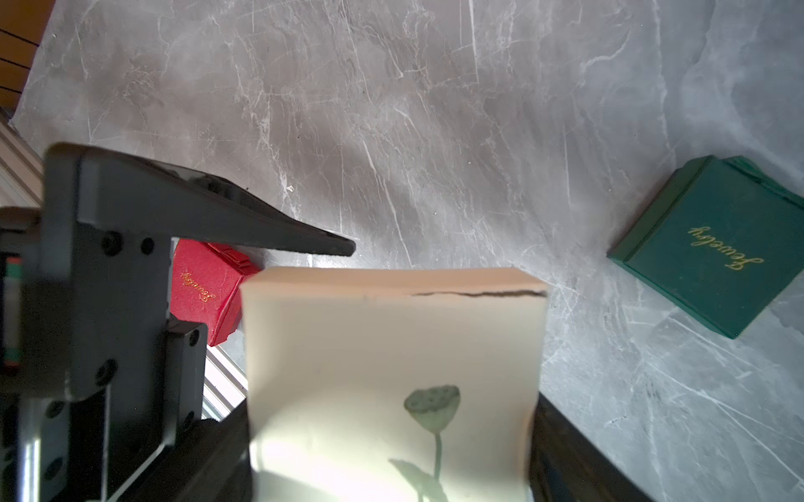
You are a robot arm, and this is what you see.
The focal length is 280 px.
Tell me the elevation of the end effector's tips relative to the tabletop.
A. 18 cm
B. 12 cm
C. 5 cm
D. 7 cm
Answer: A. 18 cm
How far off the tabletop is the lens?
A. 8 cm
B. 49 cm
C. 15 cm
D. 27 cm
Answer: D. 27 cm
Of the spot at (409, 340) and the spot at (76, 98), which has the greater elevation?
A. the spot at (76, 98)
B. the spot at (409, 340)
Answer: B. the spot at (409, 340)
